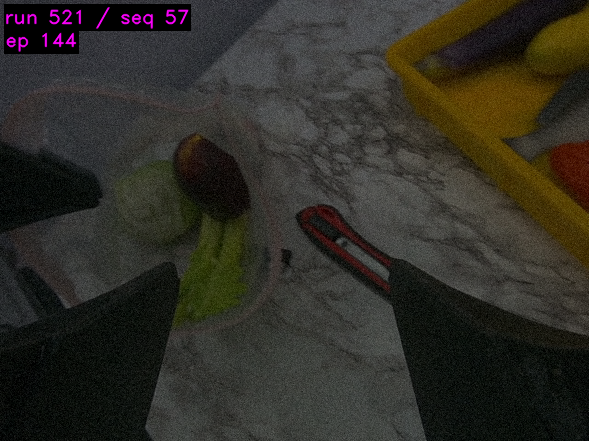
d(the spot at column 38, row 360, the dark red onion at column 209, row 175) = 249 millimetres.
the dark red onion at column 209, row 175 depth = 307 millimetres.
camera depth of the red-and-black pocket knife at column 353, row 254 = 333 millimetres.
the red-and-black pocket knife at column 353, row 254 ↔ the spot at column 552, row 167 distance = 186 millimetres.
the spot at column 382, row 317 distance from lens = 313 millimetres.
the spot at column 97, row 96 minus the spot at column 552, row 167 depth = -132 millimetres.
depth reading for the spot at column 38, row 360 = 68 millimetres.
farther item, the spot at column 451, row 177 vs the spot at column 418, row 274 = The spot at column 451, row 177.
